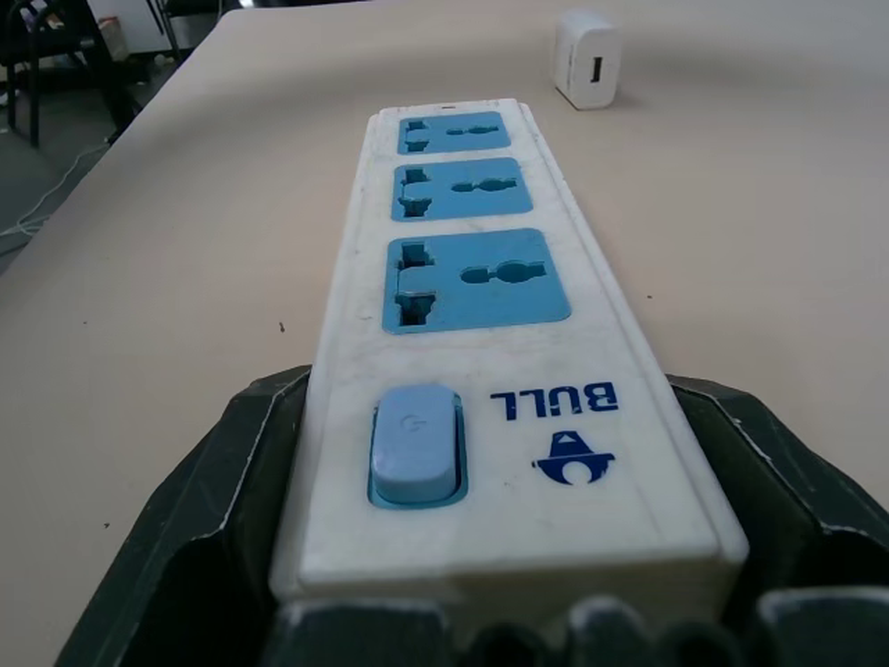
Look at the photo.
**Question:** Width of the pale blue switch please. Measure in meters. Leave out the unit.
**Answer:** 0.010

